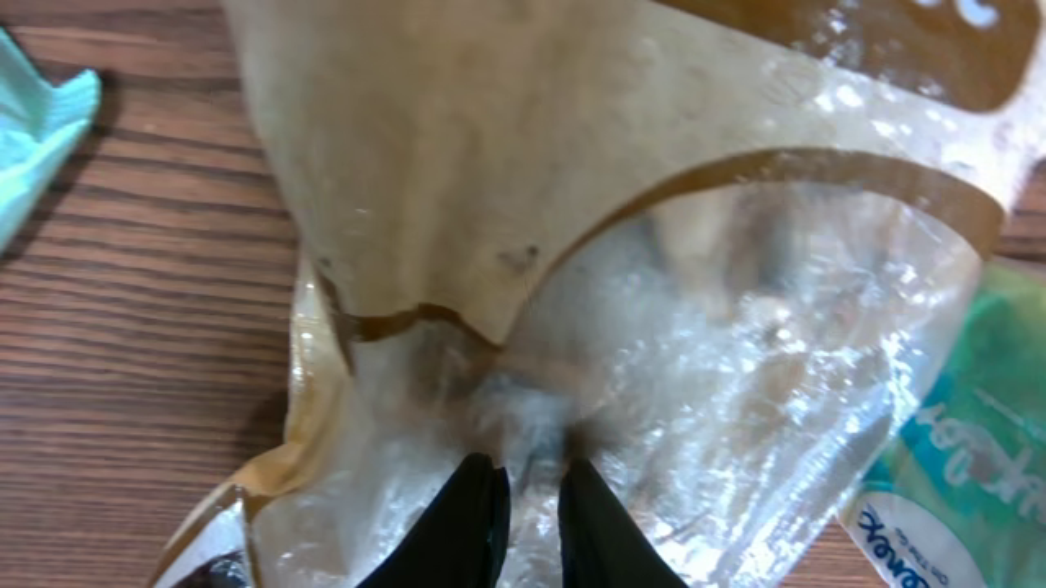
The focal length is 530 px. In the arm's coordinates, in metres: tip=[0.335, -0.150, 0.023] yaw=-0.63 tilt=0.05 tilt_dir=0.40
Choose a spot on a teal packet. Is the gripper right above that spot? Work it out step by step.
Teal packet: pixel (44, 111)
Going straight down, the gripper lands at: (519, 481)
Error right in the image: about -0.081 m
Error up in the image: about 0.061 m
Image right, in the arm's axes = (cos(yaw), sin(yaw)) = (cos(-0.63), sin(-0.63)) = (0.808, -0.589)
Image up, in the arm's axes = (-sin(yaw), cos(yaw)) = (0.589, 0.808)
Move = error right * image right + error up * image up = -0.081 * (0.808, -0.589) + 0.061 * (0.589, 0.808) = (-0.030, 0.097) m
New position = tip + move = (0.335, -0.150) + (-0.030, 0.097) = (0.305, -0.053) m
Distance to move = sqrt((-0.030)^2 + 0.097^2) = 0.102 m
Lined up (within 0.02 m)? 0.102 >= 0.02, so no
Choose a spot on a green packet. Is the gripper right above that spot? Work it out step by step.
Green packet: pixel (945, 512)
Going straight down, the gripper lands at: (519, 481)
Error right in the image: about 0.085 m
Error up in the image: about -0.013 m
Image right, in the arm's axes = (cos(yaw), sin(yaw)) = (cos(-0.63), sin(-0.63)) = (0.808, -0.589)
Image up, in the arm's axes = (-sin(yaw), cos(yaw)) = (0.589, 0.808)
Move = error right * image right + error up * image up = 0.085 * (0.808, -0.589) + (-0.013) * (0.589, 0.808) = (0.061, -0.061) m
New position = tip + move = (0.335, -0.150) + (0.061, -0.061) = (0.396, -0.211) m
Distance to move = sqrt(0.061^2 + (-0.061)^2) = 0.086 m
Lined up (within 0.02 m)? 0.086 >= 0.02, so no
